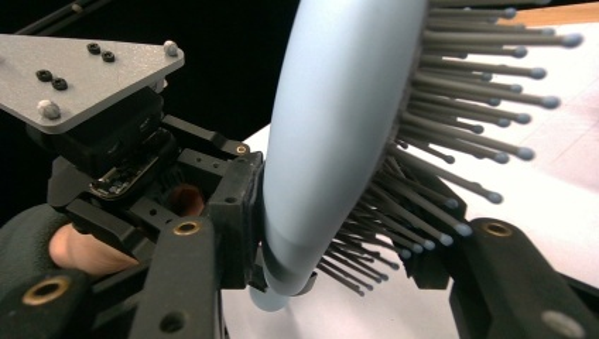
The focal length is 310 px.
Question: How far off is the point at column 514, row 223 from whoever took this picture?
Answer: about 8.0in

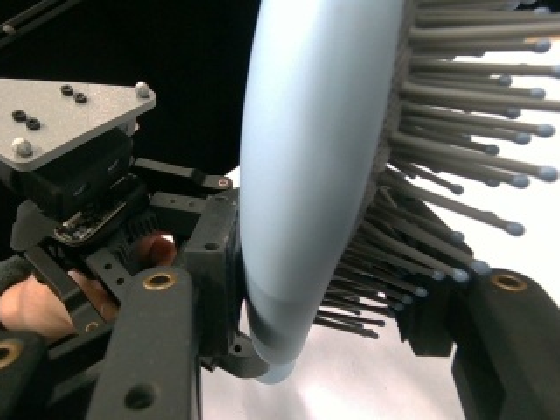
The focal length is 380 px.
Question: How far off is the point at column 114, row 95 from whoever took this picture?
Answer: about 5.9in

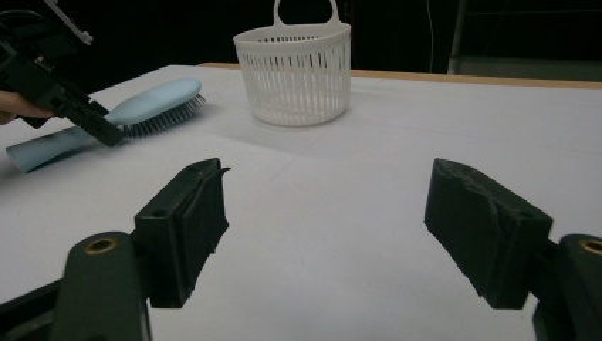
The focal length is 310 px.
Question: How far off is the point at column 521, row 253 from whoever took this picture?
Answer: about 2.7in

